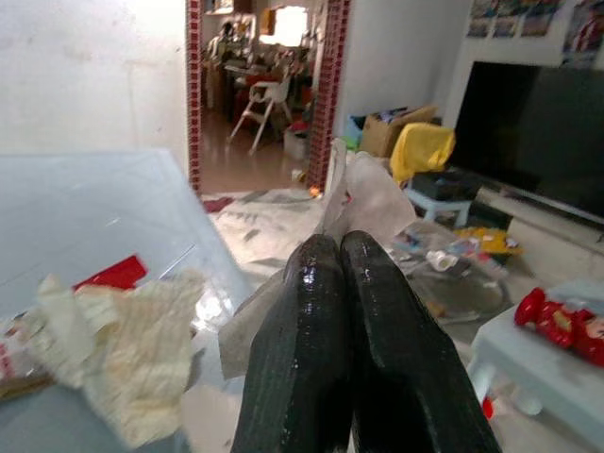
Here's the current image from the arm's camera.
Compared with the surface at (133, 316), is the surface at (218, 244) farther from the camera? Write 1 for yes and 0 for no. 1
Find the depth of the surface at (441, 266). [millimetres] Measured from the camera, the surface at (441, 266) is 1370 millimetres away.
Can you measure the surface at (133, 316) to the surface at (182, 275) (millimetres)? The estimated distance from the surface at (182, 275) to the surface at (133, 316) is 58 millimetres.
